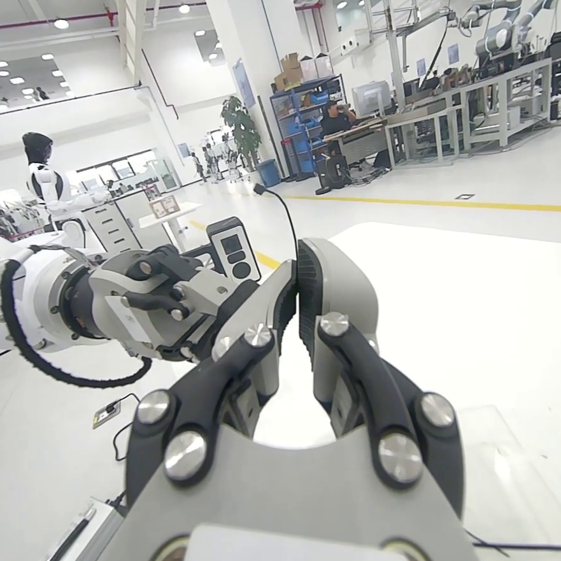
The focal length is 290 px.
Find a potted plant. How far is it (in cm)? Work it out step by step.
Location: (237, 116)
Endpoints: (228, 98), (258, 163)
Apparent size = sqrt((258 - 228)^2 + (163 - 98)^2) = 72 px
Physical size ≈ 128.7 cm
Depth = focal length * physical size / apparent size = 290 * 128.7 / 72 = 518.4 cm
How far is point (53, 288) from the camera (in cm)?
21.1
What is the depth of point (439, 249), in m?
0.547
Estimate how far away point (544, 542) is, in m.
0.186
